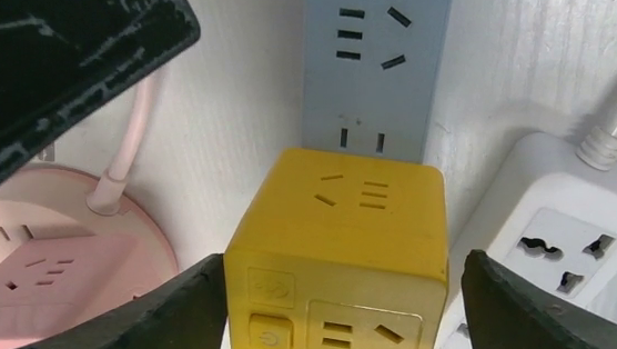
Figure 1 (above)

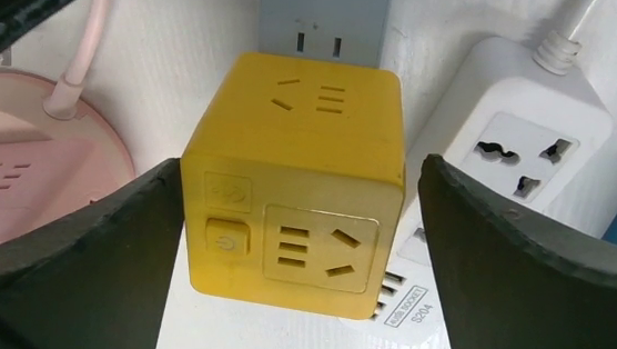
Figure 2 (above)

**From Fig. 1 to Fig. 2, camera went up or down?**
down

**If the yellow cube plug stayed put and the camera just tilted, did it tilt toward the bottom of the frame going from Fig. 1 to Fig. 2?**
yes

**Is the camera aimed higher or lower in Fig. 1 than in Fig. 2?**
higher

